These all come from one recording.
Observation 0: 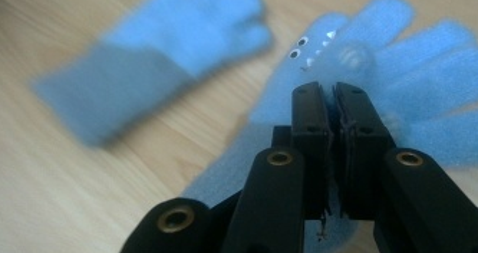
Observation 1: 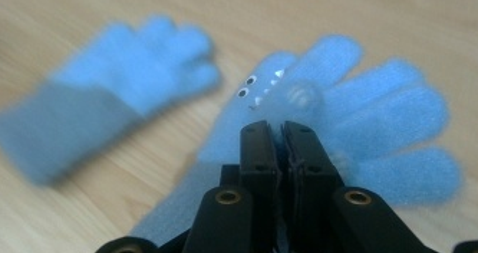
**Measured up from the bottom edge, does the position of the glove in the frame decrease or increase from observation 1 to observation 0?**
Increase.

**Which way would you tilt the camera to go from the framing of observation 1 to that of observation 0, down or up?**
Down.

